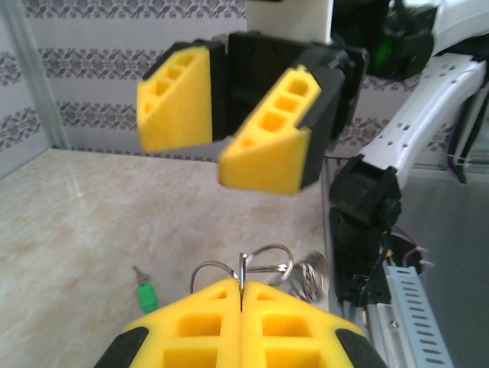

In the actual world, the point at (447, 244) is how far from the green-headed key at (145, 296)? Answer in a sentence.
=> Going straight from the point at (447, 244) to the green-headed key at (145, 296) covers 47.4 centimetres.
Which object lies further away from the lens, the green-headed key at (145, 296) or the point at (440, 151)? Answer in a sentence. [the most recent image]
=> Comparing the green-headed key at (145, 296) with the point at (440, 151), the object at greater depth is the point at (440, 151).
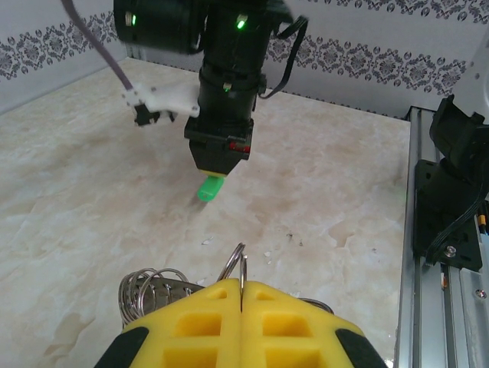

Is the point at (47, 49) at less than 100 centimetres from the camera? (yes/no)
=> Yes.
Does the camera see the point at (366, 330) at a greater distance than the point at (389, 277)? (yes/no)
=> No.
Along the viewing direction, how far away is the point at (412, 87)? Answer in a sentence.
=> The estimated depth of the point at (412, 87) from the camera is 62.4 centimetres.
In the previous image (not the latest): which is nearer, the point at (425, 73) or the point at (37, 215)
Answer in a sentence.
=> Comparing how far the point at (425, 73) and the point at (37, 215) are from the camera, the nearer is the point at (425, 73).
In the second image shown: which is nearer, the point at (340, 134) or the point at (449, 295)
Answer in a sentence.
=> Of the point at (449, 295) and the point at (340, 134), the one nearer the lens is the point at (449, 295).
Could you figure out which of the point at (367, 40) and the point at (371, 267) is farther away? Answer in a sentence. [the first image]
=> Between the point at (367, 40) and the point at (371, 267), the one lying at greater depth is the point at (371, 267).
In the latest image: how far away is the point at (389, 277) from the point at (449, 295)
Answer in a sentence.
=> The actual distance between the point at (449, 295) and the point at (389, 277) is close to 6.2 centimetres.
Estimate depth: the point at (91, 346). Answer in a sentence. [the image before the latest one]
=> The range from the camera to the point at (91, 346) is 34.7 centimetres.
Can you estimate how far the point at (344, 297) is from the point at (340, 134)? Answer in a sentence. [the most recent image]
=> The segment joining the point at (340, 134) and the point at (344, 297) has a length of 32.2 centimetres.
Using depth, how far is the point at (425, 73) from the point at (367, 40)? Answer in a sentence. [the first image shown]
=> Going straight from the point at (425, 73) to the point at (367, 40) covers 23.1 centimetres.
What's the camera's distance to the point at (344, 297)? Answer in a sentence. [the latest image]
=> The point at (344, 297) appears at a camera distance of 31.0 centimetres.
